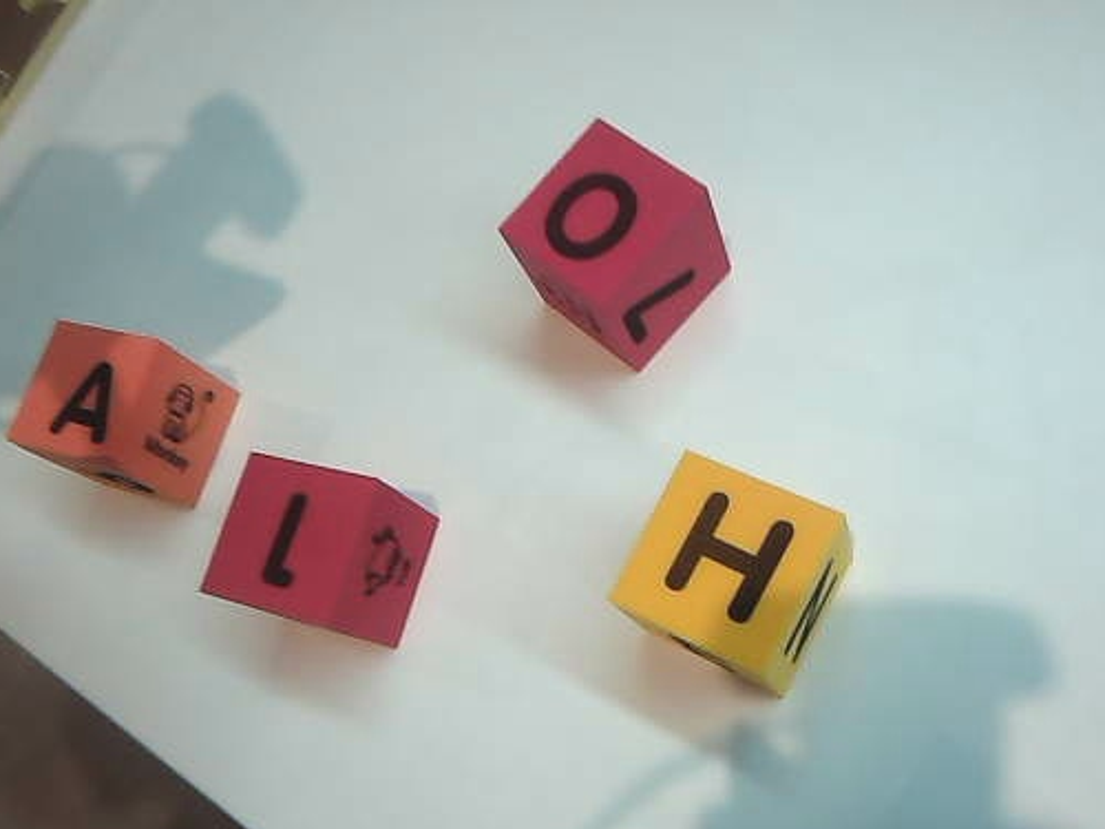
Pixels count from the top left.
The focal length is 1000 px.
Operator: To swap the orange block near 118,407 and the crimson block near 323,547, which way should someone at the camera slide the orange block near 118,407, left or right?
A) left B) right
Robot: B
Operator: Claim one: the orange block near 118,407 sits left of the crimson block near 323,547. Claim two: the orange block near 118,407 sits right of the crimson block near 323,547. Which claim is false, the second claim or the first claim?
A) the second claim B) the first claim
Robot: A
